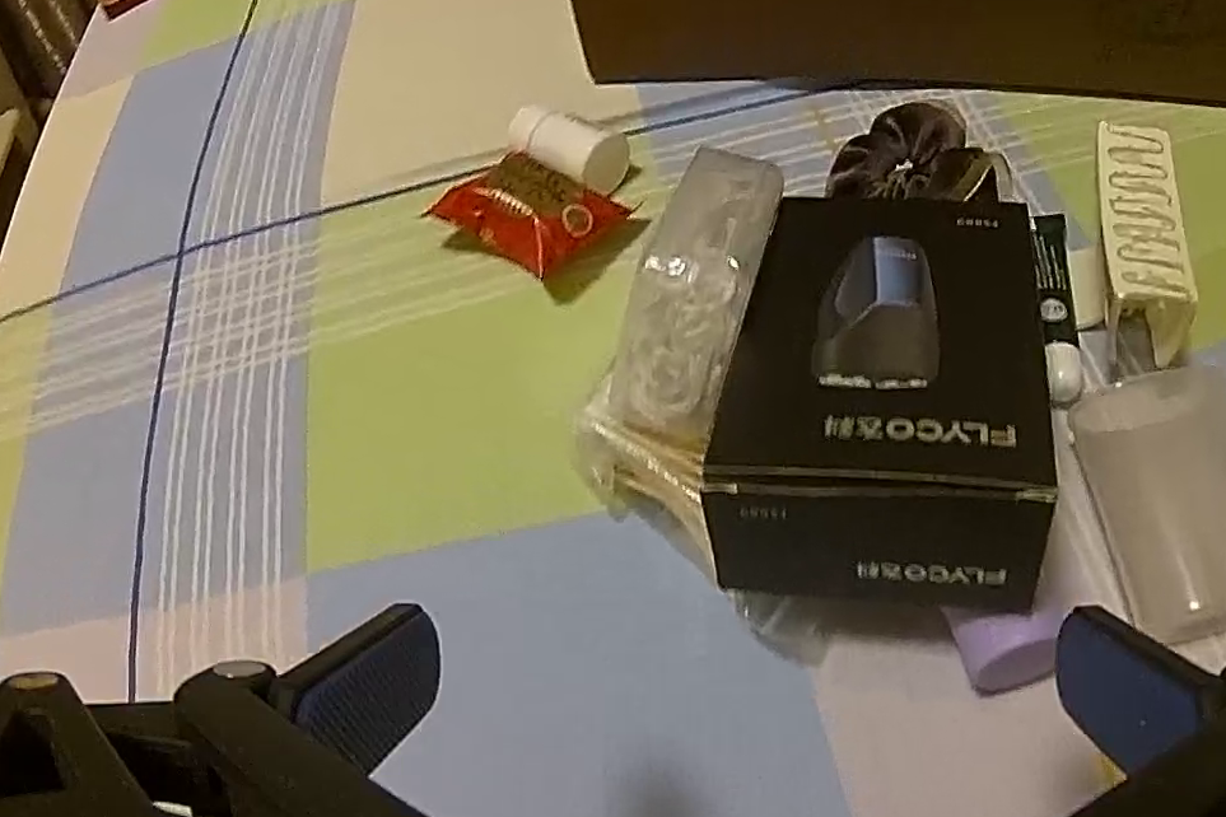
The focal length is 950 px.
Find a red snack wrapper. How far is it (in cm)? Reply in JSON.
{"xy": [523, 208], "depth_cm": 33.0}
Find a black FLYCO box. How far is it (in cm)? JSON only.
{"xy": [877, 454], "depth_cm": 20.5}
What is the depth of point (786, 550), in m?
0.217
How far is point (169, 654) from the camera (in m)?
0.263
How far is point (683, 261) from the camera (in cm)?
24.7
